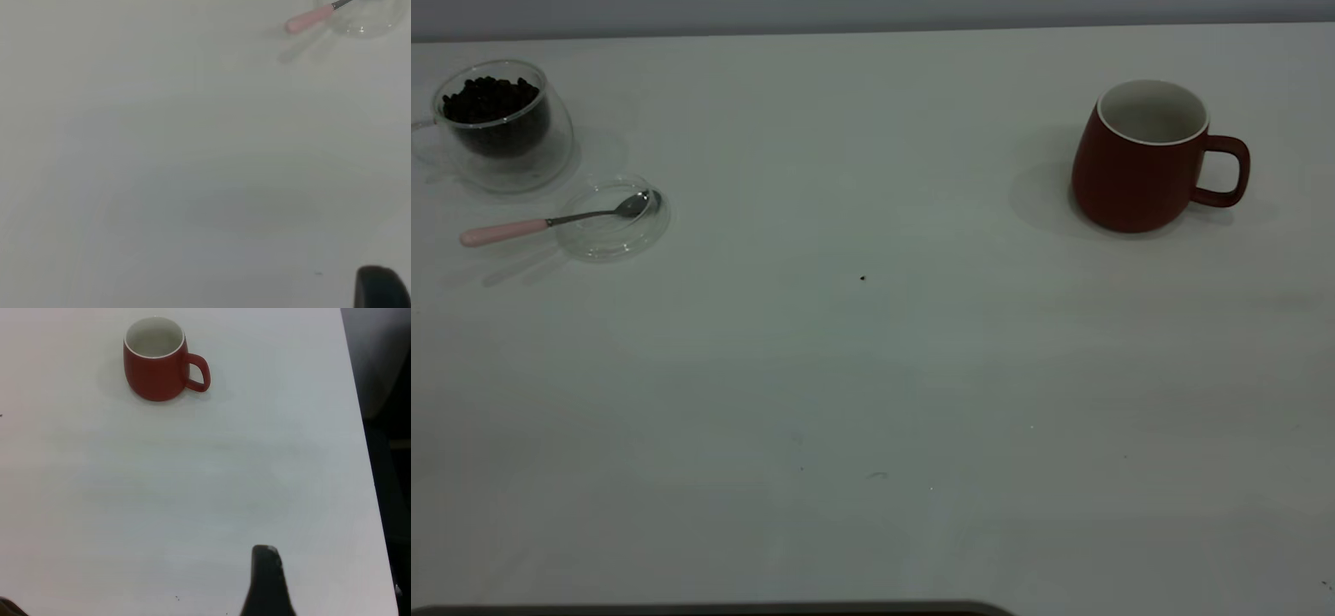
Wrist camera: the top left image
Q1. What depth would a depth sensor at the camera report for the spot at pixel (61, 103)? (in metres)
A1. 0.556

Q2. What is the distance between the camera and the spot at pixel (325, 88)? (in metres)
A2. 0.541

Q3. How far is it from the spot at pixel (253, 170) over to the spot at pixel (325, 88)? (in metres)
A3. 0.106

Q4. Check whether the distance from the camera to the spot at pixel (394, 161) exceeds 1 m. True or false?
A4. False

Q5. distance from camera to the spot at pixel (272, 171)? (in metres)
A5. 0.508

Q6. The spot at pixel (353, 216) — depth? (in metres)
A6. 0.483

